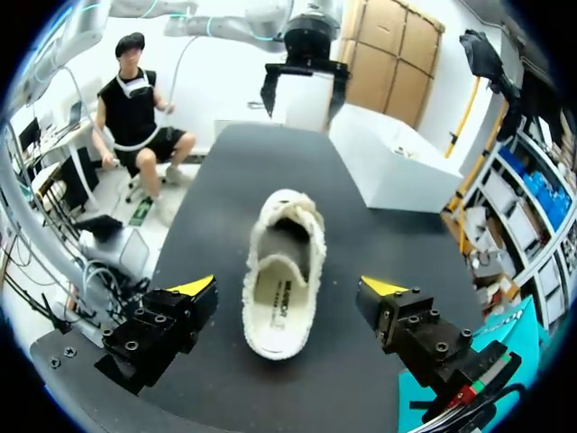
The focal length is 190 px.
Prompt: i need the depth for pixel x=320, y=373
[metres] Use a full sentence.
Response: The photo places pixel x=320, y=373 at a depth of 0.171 metres.

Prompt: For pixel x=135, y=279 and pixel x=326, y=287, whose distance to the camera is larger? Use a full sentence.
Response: For pixel x=135, y=279 versus pixel x=326, y=287, the deeper object is pixel x=135, y=279.

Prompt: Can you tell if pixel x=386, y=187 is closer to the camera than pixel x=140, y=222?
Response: yes

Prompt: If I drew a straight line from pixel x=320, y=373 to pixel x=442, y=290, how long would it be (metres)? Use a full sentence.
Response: The segment joining pixel x=320, y=373 and pixel x=442, y=290 has a length of 0.288 metres.

